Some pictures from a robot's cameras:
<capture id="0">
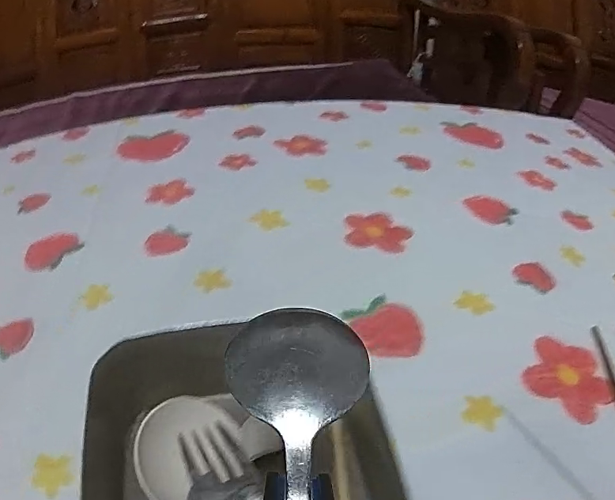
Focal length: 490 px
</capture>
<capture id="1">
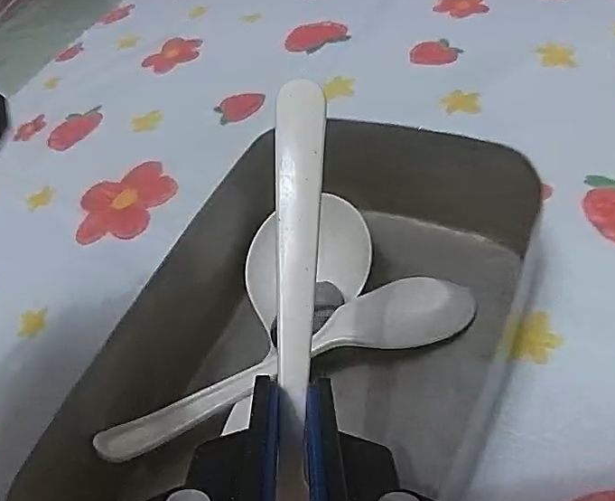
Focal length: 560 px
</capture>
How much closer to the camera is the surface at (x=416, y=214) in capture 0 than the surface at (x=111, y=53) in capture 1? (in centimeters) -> 7.5 cm
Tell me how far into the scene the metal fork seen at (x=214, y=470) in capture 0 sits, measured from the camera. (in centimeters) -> 18.9 cm
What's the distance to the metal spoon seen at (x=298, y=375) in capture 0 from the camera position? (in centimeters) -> 13.8 cm
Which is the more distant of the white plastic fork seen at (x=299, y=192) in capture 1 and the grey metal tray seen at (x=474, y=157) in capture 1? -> The grey metal tray
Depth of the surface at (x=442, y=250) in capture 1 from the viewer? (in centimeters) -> 23.9 cm
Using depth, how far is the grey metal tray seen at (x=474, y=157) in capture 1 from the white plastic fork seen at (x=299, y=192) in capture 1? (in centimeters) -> 10.2 cm
